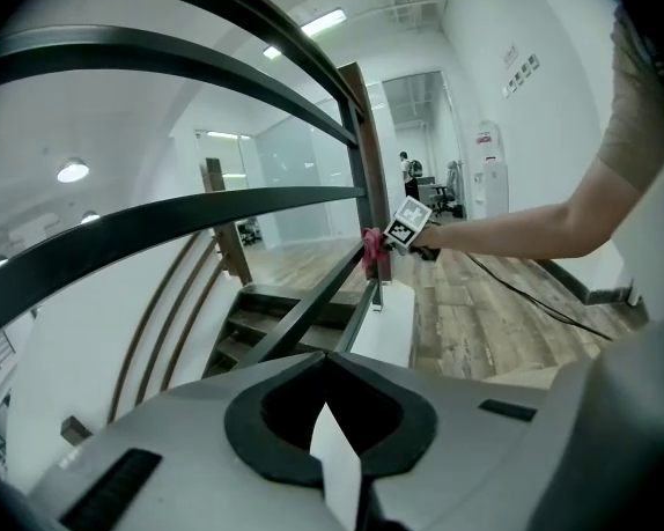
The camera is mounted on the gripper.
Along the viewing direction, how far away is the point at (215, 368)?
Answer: ~1.25 m
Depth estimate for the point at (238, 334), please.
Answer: ~1.46 m
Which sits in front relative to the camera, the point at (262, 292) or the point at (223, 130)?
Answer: the point at (262, 292)
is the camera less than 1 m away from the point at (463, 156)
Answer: nope
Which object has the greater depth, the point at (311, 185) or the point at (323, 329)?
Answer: the point at (311, 185)
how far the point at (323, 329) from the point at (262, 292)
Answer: ~0.69 m
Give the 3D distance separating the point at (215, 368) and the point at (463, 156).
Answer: ~3.75 m
